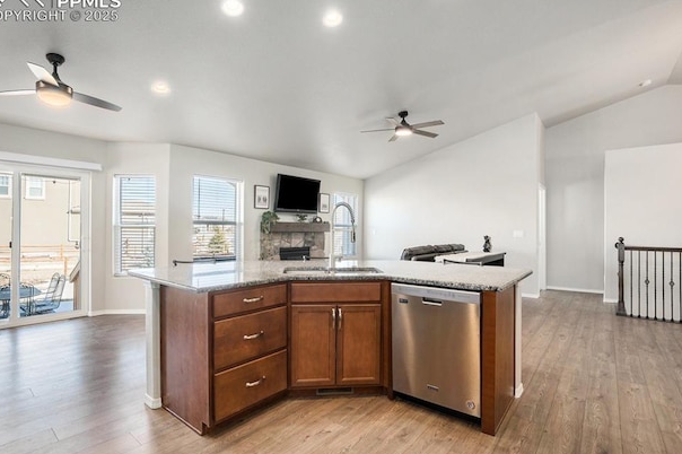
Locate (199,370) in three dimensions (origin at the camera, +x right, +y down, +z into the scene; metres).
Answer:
(-0.84, 0.85, 2.04)

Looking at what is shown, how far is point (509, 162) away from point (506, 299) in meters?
5.11

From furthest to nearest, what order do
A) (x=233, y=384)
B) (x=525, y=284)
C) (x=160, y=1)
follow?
(x=525, y=284) > (x=160, y=1) > (x=233, y=384)

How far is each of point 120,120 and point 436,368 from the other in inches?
182

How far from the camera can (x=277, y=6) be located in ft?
9.11

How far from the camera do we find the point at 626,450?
1.93m

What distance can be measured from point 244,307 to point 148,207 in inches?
153

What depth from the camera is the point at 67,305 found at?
4863 millimetres

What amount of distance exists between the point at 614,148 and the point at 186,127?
7.75m

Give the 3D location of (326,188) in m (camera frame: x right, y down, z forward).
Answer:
(-0.33, -0.91, 7.95)

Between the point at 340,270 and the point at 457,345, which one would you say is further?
the point at 340,270

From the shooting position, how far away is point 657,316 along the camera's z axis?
503 cm

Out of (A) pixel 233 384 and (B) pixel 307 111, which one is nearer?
(A) pixel 233 384

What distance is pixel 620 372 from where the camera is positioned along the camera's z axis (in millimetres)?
3026

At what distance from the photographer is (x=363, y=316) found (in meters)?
2.46

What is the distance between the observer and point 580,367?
3127mm

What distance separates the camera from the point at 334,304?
96.3 inches

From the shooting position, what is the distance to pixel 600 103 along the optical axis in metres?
6.37

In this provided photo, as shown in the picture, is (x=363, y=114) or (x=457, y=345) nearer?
(x=457, y=345)

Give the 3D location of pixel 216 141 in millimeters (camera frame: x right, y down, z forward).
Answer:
(-1952, -1335, 5334)

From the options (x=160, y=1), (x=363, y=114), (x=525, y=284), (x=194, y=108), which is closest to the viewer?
(x=160, y=1)

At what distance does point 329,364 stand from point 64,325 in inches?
157

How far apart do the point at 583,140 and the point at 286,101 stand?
6.15 metres
